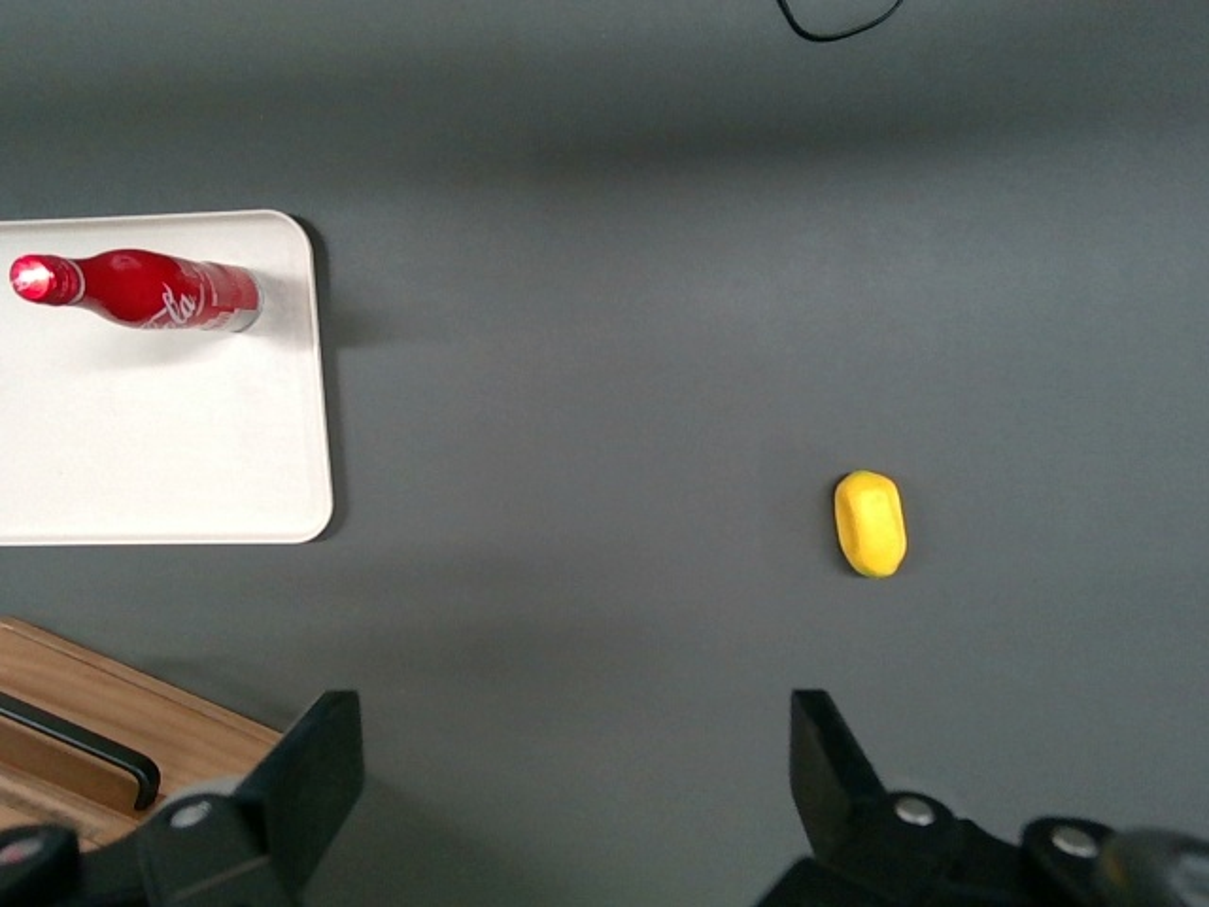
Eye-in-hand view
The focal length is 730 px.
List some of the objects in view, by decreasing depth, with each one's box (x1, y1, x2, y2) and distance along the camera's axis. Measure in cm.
1. white tray: [0, 212, 332, 544]; 59.7 cm
2. wooden box: [0, 618, 280, 848]; 58.0 cm
3. yellow oval object: [835, 471, 907, 578]; 53.0 cm
4. red bottle: [9, 249, 261, 331]; 45.0 cm

